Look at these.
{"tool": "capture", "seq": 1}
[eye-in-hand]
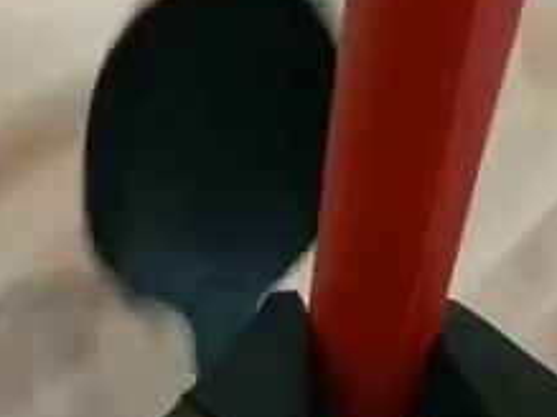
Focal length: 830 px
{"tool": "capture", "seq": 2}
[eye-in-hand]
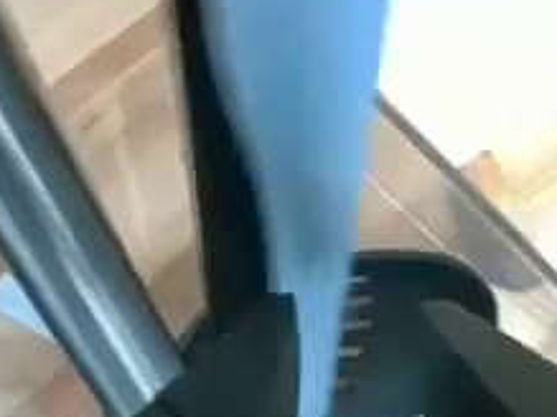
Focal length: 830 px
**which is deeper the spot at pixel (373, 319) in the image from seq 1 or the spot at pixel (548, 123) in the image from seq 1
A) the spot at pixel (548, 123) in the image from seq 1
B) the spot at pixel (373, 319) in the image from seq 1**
A

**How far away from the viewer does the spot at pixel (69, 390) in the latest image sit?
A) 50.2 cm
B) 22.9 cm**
B

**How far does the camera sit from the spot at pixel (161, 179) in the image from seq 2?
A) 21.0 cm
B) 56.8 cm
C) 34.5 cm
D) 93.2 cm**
A

